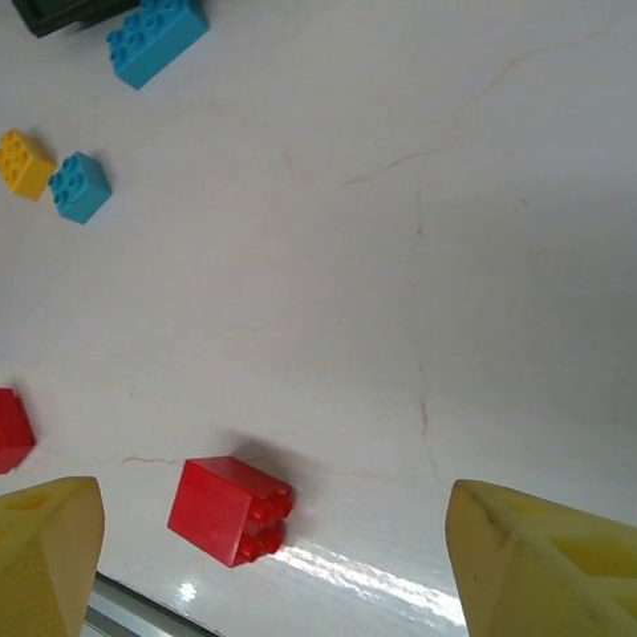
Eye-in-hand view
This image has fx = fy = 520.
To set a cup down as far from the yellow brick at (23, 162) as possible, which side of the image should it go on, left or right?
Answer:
Right.
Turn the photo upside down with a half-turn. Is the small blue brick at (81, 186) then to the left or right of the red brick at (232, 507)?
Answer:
Right.
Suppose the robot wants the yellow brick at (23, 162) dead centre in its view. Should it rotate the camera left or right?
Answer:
Left.
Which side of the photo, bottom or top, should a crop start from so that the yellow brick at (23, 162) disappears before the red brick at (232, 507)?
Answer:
Top.
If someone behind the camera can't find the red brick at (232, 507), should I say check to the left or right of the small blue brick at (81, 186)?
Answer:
Right.
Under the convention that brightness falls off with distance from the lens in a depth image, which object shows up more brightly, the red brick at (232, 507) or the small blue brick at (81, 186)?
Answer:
The red brick.
